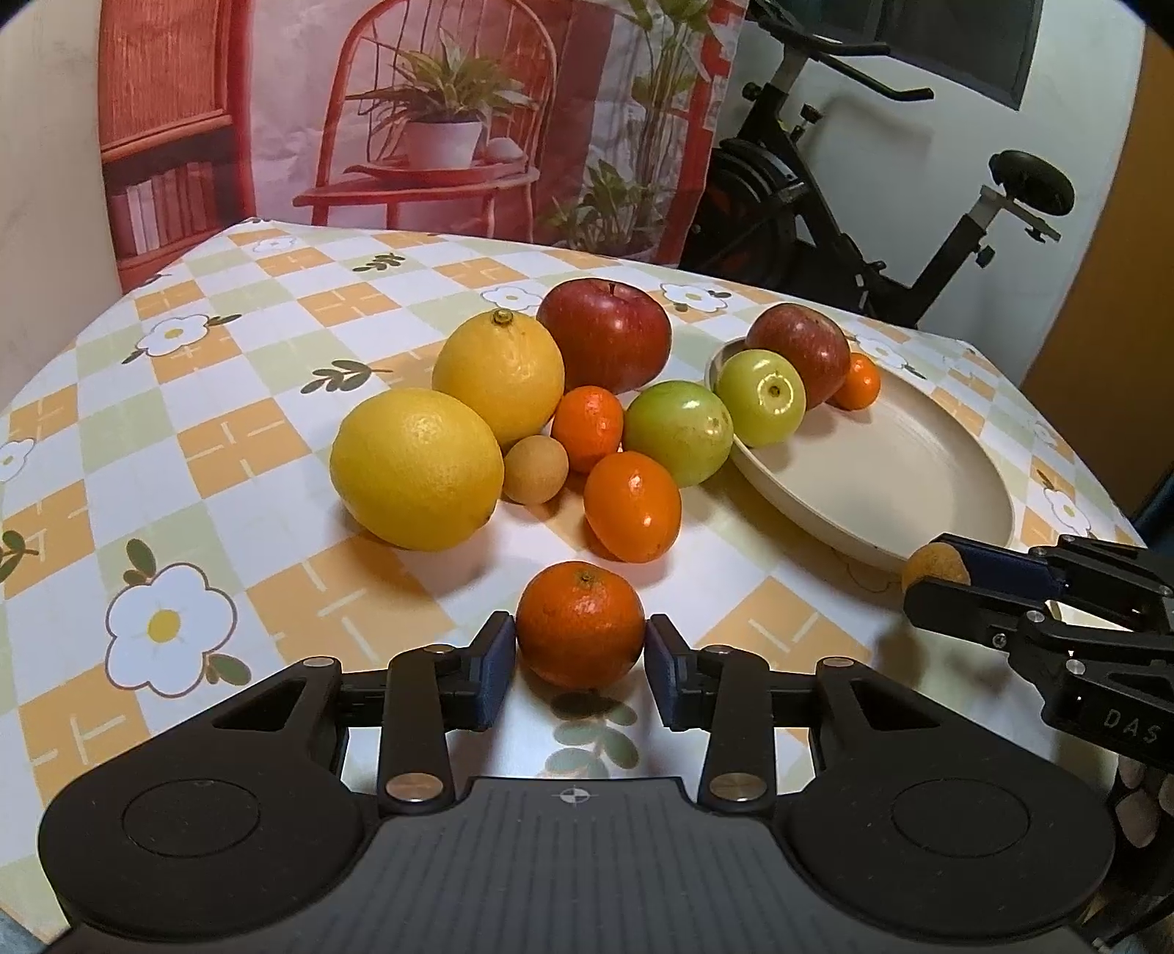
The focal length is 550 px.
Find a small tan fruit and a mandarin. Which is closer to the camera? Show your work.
Small tan fruit: pixel (535, 469), depth: about 20.6 cm
Mandarin: pixel (580, 623), depth: about 14.2 cm
Comparison: 14.2 < 20.6
Answer: mandarin
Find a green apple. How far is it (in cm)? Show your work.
Location: (679, 432)
Edge pixels: (635, 397), (726, 460)
Apparent span = sqrt((726 - 635)^2 + (460 - 397)^2) = 111 px
Real span: about 4.5 cm
Distance from the camera = focal length * real span / apparent span = 550 * 4.5 / 111 = 22.3 cm
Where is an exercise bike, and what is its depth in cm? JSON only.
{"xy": [816, 214], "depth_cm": 109.3}
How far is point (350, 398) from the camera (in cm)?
25.4
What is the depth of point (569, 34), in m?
0.705
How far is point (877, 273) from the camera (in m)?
0.915
